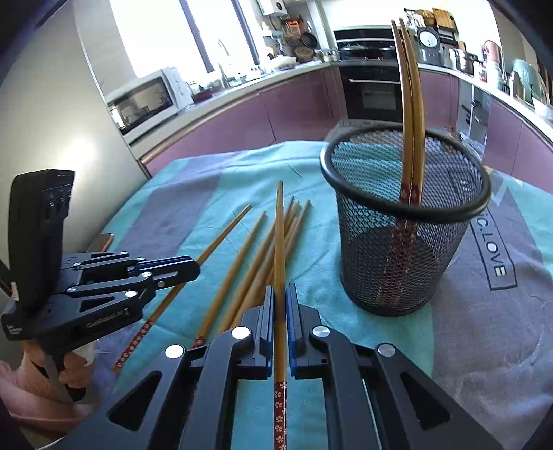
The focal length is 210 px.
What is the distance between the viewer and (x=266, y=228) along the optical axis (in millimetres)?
214

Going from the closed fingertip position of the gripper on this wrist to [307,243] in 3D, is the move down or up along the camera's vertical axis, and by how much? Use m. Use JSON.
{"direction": "up", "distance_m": 0.033}

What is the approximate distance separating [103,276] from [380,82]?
7.974ft

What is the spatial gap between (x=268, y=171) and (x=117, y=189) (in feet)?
1.365

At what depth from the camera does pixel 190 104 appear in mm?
806

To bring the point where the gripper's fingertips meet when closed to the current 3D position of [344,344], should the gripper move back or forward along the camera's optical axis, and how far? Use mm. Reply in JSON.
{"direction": "back", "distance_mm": 62}

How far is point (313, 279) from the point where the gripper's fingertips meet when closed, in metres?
0.043

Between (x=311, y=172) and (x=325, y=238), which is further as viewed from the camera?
(x=311, y=172)

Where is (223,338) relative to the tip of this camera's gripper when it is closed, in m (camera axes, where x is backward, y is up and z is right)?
(0.059, 0.000, -0.021)

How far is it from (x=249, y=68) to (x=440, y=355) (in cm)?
222.4

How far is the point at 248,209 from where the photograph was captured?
0.792 ft

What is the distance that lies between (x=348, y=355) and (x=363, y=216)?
56 mm

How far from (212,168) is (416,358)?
15.02 inches

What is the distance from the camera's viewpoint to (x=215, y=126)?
29.65 inches

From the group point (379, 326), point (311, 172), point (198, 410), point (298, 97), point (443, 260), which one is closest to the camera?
point (198, 410)

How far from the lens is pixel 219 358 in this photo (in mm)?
60

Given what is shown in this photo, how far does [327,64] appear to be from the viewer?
154.3 cm

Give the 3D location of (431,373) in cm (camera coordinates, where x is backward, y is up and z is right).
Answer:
(-8.8, -8.5, 9.7)

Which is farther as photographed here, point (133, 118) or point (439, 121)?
point (439, 121)

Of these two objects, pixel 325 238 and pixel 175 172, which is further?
pixel 175 172

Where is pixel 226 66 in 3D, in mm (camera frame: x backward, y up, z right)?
(-1202, 1344, -396)

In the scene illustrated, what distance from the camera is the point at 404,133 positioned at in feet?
0.318

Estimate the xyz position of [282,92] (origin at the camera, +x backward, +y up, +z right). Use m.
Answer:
(-1.093, 0.916, 0.030)

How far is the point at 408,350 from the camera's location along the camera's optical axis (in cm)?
10.5

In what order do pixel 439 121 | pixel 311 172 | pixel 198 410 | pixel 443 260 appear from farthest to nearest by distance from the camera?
pixel 439 121
pixel 311 172
pixel 443 260
pixel 198 410

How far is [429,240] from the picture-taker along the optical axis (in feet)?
0.240
